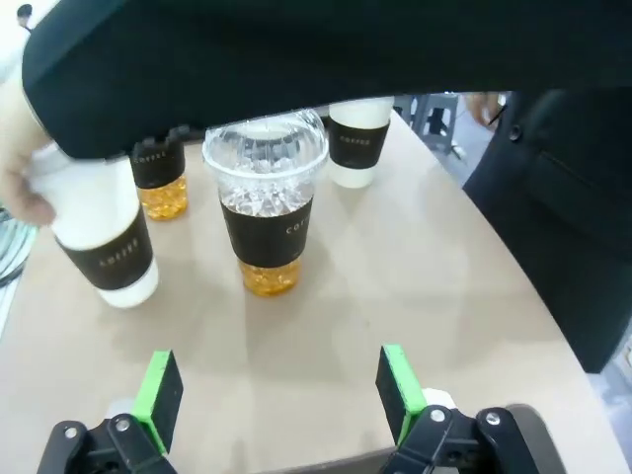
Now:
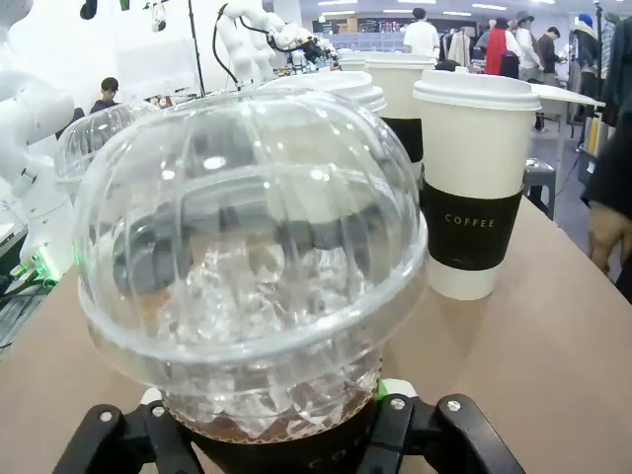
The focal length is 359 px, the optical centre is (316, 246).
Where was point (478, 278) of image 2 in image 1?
[361, 174]
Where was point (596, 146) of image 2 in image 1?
hidden
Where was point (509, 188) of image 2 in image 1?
[378, 123]
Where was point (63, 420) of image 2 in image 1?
hidden
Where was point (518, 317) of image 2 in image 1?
[386, 198]
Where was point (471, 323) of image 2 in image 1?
[356, 200]
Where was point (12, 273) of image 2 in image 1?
out of view
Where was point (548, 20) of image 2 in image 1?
out of view
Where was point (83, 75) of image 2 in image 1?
[5, 6]
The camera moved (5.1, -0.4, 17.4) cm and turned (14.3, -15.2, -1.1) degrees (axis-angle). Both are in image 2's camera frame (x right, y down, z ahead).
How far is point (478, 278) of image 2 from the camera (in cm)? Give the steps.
Same point in image 1: (361, 174)
Lens distortion: too large to triangulate
Depth ≈ 25.6 cm
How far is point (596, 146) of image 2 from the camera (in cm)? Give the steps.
Same point in image 1: hidden, so can't triangulate
Depth ≈ 226.2 cm
